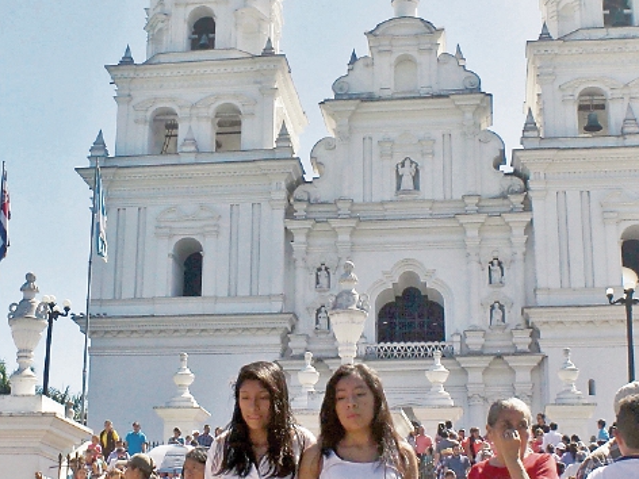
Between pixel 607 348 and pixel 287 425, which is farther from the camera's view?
pixel 607 348

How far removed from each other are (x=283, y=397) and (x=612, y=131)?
93.6 ft

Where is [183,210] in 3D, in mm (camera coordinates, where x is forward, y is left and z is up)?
(33469, 3890, 831)

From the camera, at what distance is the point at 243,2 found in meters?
35.8

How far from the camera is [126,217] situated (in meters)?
33.5

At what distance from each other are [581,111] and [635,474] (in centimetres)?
2991

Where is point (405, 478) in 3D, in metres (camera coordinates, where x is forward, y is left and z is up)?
(5.42, -0.40, -1.12)

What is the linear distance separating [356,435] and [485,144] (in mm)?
28337

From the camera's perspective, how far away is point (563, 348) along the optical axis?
30.1 metres

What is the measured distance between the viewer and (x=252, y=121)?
3430cm

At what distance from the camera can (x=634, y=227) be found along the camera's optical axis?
104ft

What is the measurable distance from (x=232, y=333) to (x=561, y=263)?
9104 mm

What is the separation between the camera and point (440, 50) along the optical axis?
1391 inches

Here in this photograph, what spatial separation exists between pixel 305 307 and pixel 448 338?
405 centimetres

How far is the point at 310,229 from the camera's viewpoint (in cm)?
3270

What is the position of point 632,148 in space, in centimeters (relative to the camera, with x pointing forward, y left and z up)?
(3149, -854, 249)

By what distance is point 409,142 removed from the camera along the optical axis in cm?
3334

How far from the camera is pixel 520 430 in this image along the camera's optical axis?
230 inches

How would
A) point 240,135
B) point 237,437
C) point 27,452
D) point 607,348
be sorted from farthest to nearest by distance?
point 240,135, point 607,348, point 27,452, point 237,437

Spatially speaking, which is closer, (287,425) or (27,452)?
(287,425)

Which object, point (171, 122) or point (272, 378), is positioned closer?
point (272, 378)

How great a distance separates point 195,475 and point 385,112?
2757 cm

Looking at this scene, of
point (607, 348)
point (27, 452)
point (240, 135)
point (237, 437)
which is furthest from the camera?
point (240, 135)
